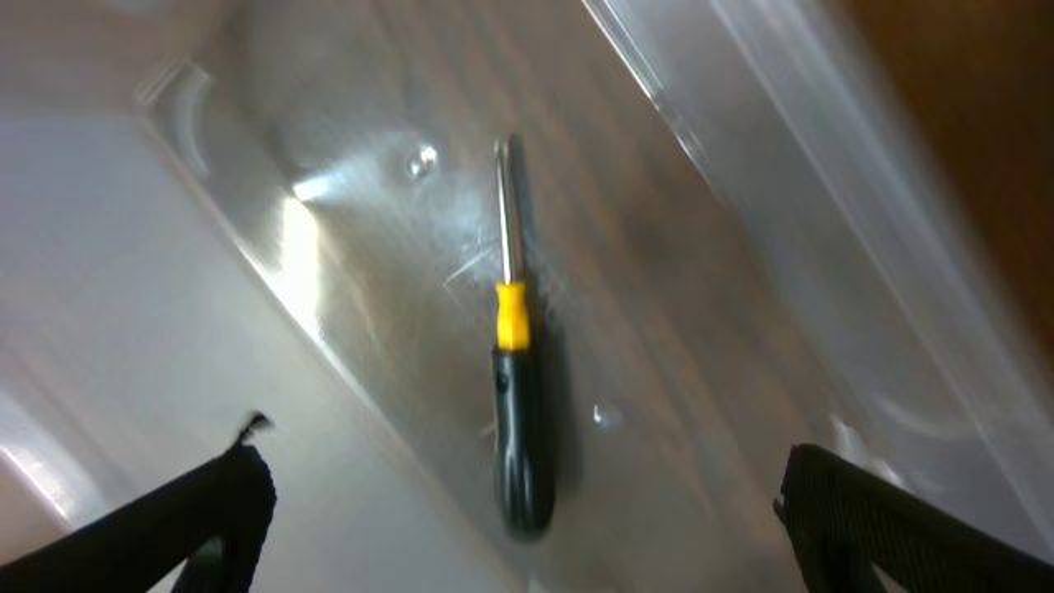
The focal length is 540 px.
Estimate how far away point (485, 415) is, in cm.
21.9
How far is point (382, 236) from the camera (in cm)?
20.5
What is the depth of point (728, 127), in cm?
17.9
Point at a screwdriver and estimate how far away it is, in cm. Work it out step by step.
Location: (524, 462)
Endpoints: (516, 196), (526, 535)
Apparent size = sqrt((526 - 516)^2 + (535 - 196)^2) = 339 px
Physical size ≈ 13.0 cm
Depth = focal length * physical size / apparent size = 540 * 13.0 / 339 = 20.7 cm
